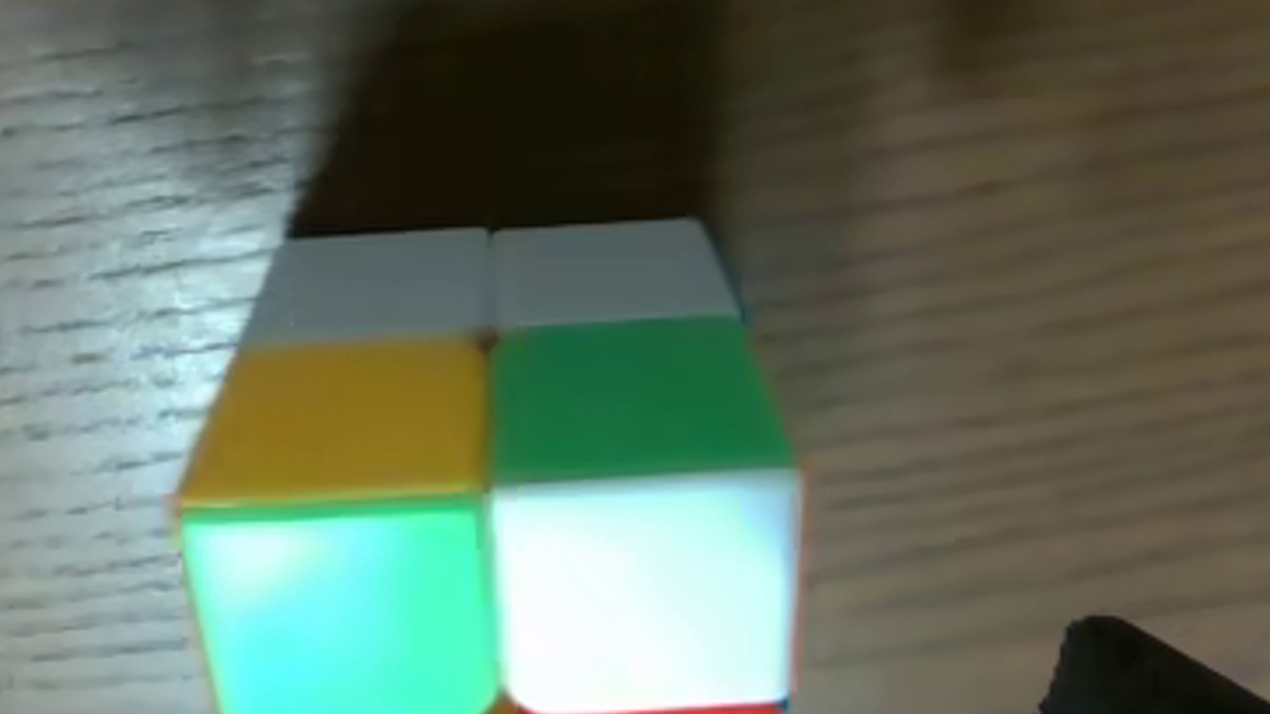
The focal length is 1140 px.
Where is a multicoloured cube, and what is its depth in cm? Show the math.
Location: (491, 505)
Edges: (188, 568), (796, 557)
Size in pixels = √((796 - 188)² + (568 - 557)²) = 608 px
Actual size ≈ 4.9 cm
Depth = focal length × actual size / size in pixels = 1140 × 4.9 / 608 = 9.2 cm
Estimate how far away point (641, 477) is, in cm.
8.8
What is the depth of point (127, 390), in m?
0.14
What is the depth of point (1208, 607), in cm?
15.5
